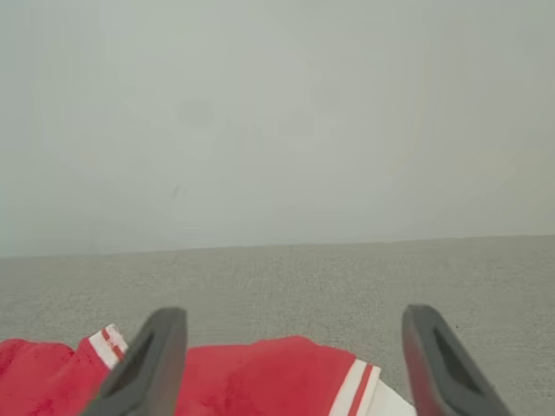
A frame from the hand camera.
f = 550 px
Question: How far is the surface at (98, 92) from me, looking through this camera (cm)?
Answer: About 57.0 cm.

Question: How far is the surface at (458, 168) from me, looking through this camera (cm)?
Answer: About 58.4 cm.

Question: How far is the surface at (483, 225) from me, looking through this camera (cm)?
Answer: About 60.8 cm.

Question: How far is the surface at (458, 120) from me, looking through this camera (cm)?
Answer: About 56.6 cm.

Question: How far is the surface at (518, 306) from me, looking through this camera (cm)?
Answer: About 35.7 cm.

